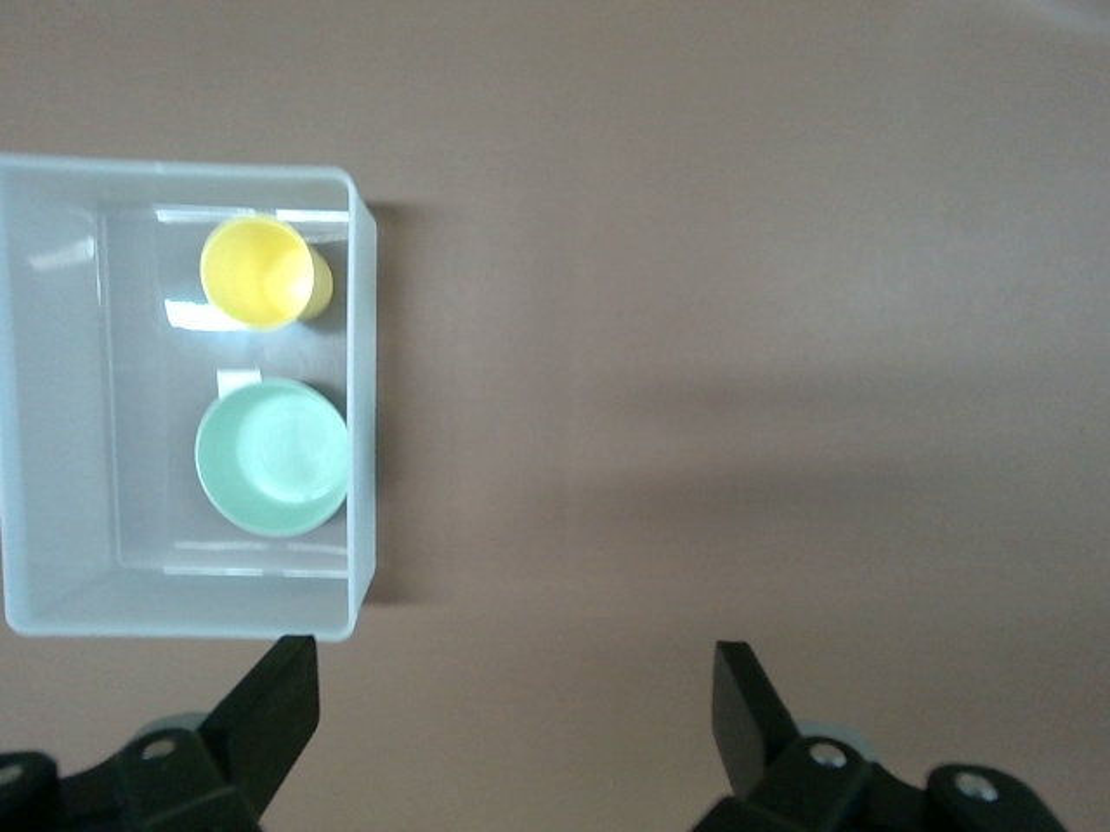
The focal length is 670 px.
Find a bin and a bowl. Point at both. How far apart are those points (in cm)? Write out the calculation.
Bin: at (174, 612), depth ≈ 49.3 cm
Bowl: at (273, 456), depth ≈ 55.1 cm
Offset in the image plane ≈ 12.3 cm
Depth offset = 55.1 − 49.3 = 5.8 cm
Straight-line distance = √(offset in the image plane² + depth offset²) = √(12.3² + 5.8²) = 13.6 cm
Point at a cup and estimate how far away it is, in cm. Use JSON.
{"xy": [259, 271], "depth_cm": 51.6}
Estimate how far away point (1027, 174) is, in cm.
55.2
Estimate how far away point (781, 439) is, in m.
0.566
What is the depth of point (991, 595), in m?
0.589
